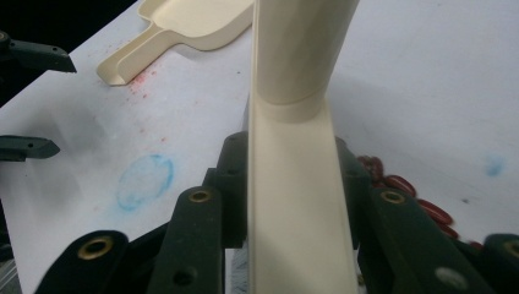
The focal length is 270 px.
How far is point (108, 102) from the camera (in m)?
0.270
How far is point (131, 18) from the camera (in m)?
0.371
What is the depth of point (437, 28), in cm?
18.6
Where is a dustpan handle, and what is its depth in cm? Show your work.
Location: (126, 63)
Opposite edges: (104, 80), (166, 31)
Apparent size = sqrt((166 - 104)**2 + (80 - 31)**2) = 79 px
True size ~ 8.4 cm
Depth = focal length * true size / apparent size = 270 * 8.4 / 79 = 28.7 cm
